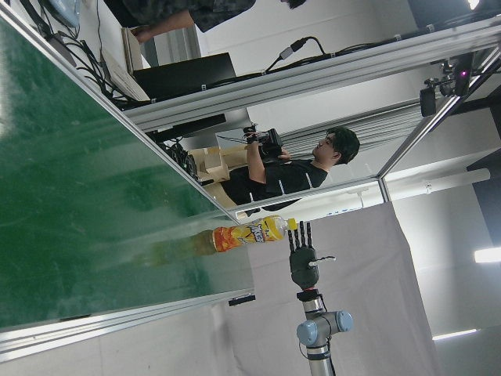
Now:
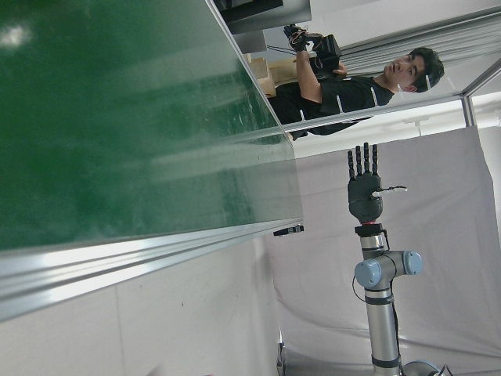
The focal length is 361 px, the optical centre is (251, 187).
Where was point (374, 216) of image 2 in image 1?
[312, 283]
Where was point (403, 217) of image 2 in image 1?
[341, 281]
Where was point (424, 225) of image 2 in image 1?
[359, 288]
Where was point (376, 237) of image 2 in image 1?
[315, 301]
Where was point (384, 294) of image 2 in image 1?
[322, 350]
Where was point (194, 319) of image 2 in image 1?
out of view
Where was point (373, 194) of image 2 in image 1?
[309, 264]
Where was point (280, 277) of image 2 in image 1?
[238, 345]
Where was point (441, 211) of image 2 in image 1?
[371, 274]
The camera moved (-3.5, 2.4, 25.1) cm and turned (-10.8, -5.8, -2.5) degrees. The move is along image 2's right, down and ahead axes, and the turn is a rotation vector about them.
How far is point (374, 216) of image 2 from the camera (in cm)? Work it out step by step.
Same point in image 1: (312, 283)
Lens distortion: small
Corrected for the turn = (312, 283) rotated by (10.8, 5.8, 2.5) degrees = (345, 217)
Shift in x = 345 - 374 = -29 px
Pixels from centre = 345 - 251 = 94 px
Depth = (focal length * move right - pixels from centre * move ahead) / shift = (361 * (-3.5) - 94 * 25.1) / (-29) = (-1263.5 - 2359.4) / (-29) = -3622.9 / (-29) = 124.9 cm
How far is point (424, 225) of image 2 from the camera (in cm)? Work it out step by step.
Same point in image 1: (359, 288)
Lens distortion: small
Corrected for the turn = (359, 288) rotated by (10.8, 5.8, 2.5) degrees = (392, 225)
Shift in x = 392 - 424 = -32 px
Pixels from centre = 392 - 251 = 141 px
Depth = (focal length * move right - pixels from centre * move ahead) / shift = (361 * (-3.5) - 141 * 25.1) / (-32) = (-1263.5 - 3539.1) / (-32) = -4802.6 / (-32) = 150.1 cm
